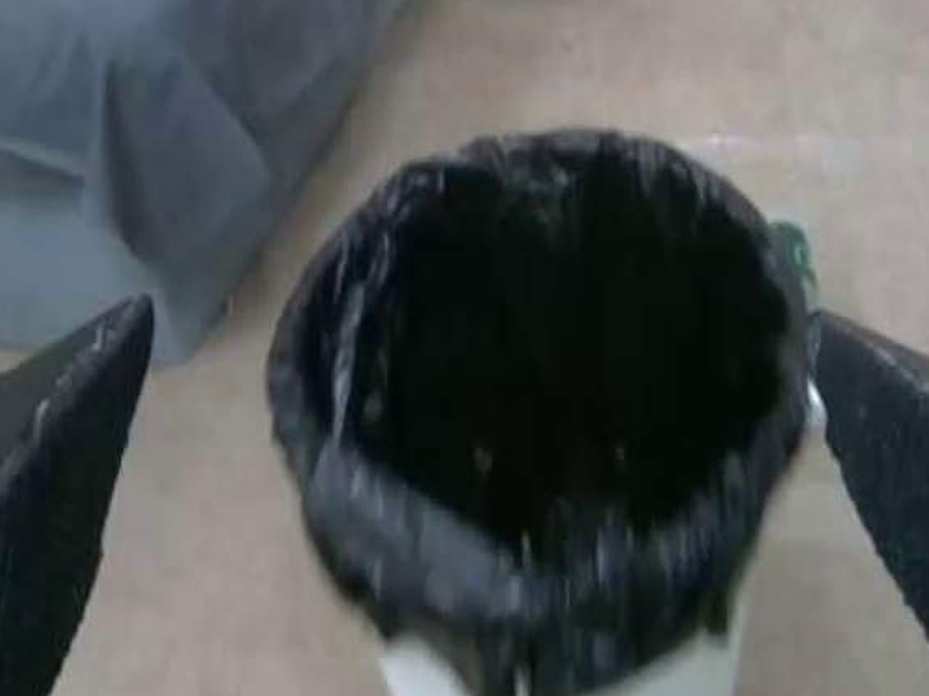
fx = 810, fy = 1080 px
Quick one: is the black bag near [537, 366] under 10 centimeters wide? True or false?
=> false
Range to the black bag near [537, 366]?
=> 50.4 centimeters
